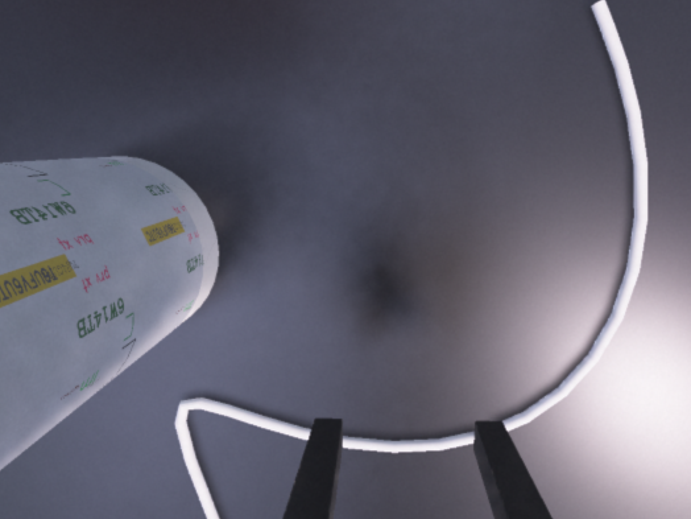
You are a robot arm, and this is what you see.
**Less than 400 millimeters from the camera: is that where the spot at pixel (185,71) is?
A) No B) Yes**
B

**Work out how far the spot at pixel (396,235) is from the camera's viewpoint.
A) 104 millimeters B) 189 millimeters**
B

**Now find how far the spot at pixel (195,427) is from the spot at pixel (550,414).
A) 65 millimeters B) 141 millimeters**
B

